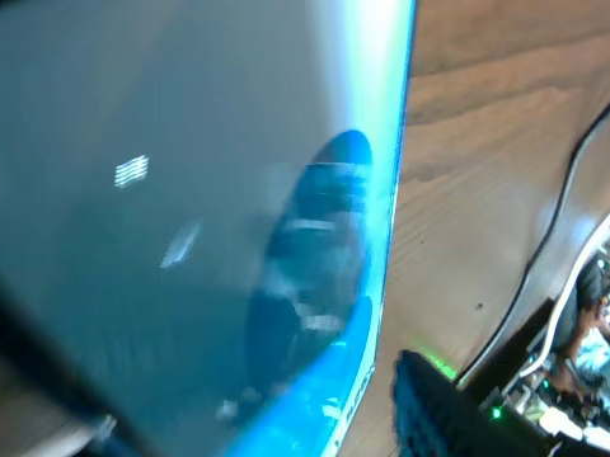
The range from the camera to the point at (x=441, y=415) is 6.5 cm.
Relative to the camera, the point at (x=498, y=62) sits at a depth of 11.5 cm.
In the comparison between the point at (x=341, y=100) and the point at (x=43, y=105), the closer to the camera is the point at (x=43, y=105).
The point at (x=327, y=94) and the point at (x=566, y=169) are 22.3 cm apart.
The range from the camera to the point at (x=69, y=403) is 6.9 cm.
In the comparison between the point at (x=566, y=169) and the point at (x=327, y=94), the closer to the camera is the point at (x=327, y=94).
